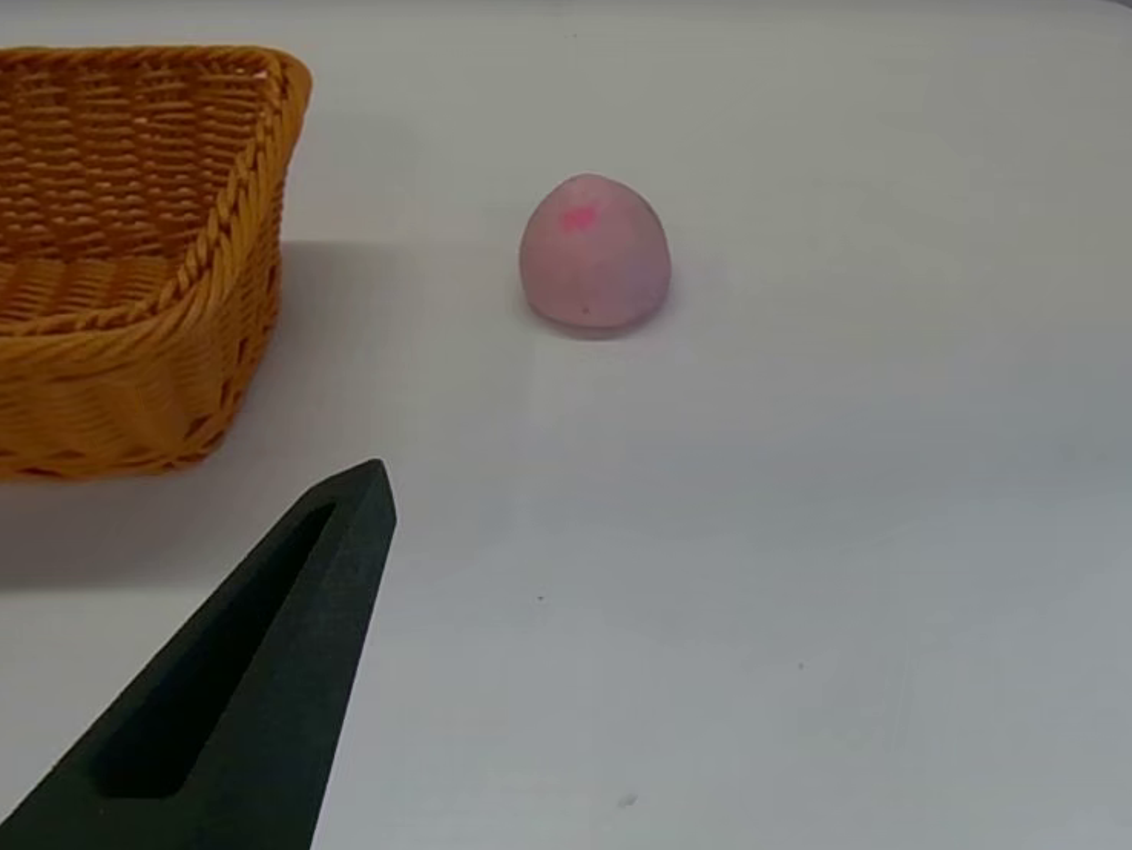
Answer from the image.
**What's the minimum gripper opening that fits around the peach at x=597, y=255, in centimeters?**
6.0 centimeters

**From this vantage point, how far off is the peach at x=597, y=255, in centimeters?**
38.2 centimeters

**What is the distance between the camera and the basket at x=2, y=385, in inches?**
12.1 inches

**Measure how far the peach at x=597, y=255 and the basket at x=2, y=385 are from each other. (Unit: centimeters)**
20.4 centimeters

